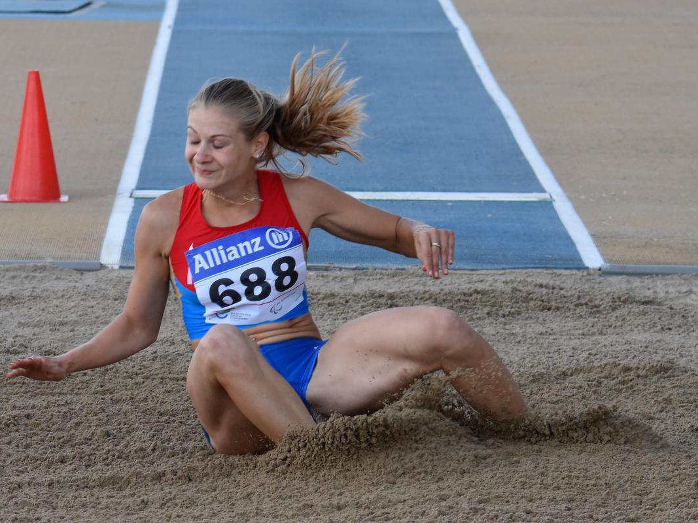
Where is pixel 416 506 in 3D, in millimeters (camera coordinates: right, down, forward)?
(194, 704, 5852)

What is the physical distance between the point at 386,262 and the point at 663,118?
234 inches

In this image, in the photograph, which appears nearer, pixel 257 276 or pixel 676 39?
pixel 257 276

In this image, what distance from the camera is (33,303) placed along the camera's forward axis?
9905mm

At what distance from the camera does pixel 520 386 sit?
8.05 m

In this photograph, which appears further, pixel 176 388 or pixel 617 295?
pixel 617 295

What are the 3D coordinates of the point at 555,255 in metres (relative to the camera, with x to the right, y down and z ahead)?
(1.15, -0.03, 11.31)

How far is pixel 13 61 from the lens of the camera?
18.7 metres

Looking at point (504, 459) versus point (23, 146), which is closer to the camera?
point (504, 459)

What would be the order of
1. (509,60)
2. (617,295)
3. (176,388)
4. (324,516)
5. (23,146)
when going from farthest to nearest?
(509,60) > (23,146) > (617,295) > (176,388) > (324,516)

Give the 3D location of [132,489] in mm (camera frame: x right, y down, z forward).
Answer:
(-684, 720, 6433)

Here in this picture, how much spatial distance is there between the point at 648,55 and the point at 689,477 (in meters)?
14.3

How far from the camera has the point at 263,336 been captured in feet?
22.1

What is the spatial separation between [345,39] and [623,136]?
5193 mm

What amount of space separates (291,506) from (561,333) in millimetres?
3577

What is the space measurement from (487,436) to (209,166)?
4.32ft

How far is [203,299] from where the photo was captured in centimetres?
662

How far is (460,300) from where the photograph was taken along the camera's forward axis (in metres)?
9.98

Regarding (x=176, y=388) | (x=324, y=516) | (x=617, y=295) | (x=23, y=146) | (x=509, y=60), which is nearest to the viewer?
(x=324, y=516)

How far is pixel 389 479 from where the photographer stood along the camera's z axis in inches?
245

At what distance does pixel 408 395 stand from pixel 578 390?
4.13 ft

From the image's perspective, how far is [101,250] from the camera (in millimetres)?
11209

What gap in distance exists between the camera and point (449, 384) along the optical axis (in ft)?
23.6
